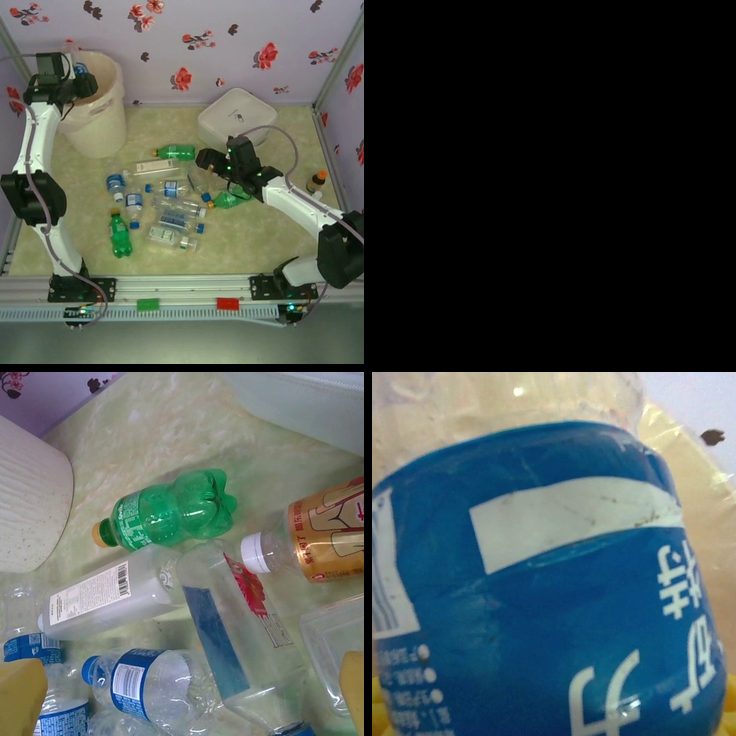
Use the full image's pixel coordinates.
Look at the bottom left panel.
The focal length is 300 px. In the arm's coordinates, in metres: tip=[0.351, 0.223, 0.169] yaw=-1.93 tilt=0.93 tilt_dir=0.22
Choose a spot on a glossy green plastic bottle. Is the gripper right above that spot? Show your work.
Glossy green plastic bottle: pixel (168, 511)
Going straight down, the gripper lands at: (319, 653)
Gap right in the picture ≈ -0.089 m
Gap up in the picture ≈ 0.116 m
Picture right, in the arm's axes = (cos(yaw), sin(yaw)) = (cos(-1.93), sin(-1.93)) = (-0.352, -0.936)
Picture up, in the arm's axes = (-sin(yaw), cos(yaw)) = (0.936, -0.352)
Move = gap right × picture right + gap up × picture up = -0.089 × (-0.352, -0.936) + 0.116 × (0.936, -0.352) = (0.140, 0.042) m
Goal = tip + move = (0.351, 0.223) + (0.140, 0.042) = (0.491, 0.265) m
Length of the move = √(0.140² + 0.042²) = 0.146 m
Lined up (within 0.02 m)? 0.146 ≥ 0.02, so no
